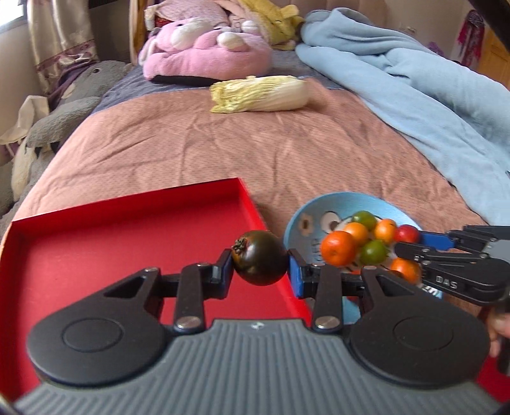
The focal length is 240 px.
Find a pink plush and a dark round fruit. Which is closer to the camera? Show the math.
Pink plush: at (186, 48), depth ≈ 53.2 cm
Dark round fruit: at (259, 255), depth ≈ 12.5 cm
Compare the depths: 12.5 < 53.2
Answer: dark round fruit
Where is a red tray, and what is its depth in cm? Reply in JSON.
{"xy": [59, 257], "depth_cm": 20.2}
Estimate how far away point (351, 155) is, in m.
0.394
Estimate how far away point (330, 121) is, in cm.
45.4
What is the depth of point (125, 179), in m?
0.311
